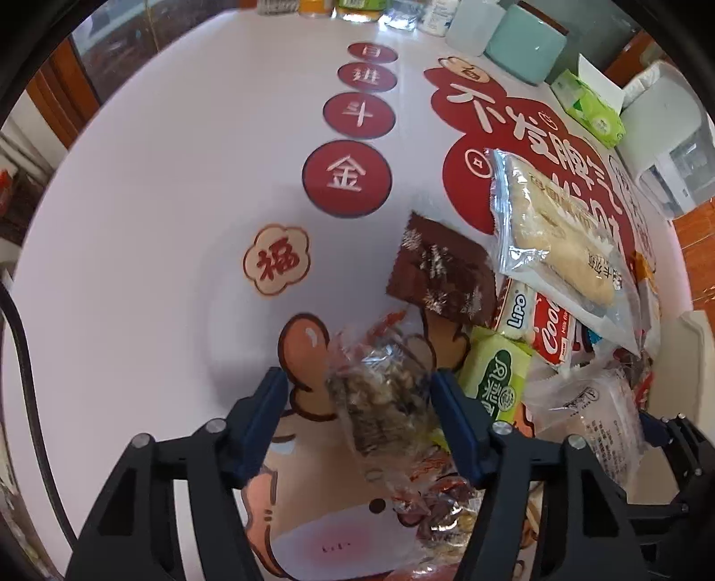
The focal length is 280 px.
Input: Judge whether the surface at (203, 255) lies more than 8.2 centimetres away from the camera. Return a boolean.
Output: true
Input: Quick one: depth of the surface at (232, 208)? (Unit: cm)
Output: 13.9 centimetres
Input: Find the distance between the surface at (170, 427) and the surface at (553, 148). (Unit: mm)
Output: 410 millimetres
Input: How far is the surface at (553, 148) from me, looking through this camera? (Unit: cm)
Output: 21.2 centimetres
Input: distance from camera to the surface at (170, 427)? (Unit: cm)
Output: 10.7 centimetres
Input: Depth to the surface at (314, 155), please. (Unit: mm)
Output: 155 millimetres
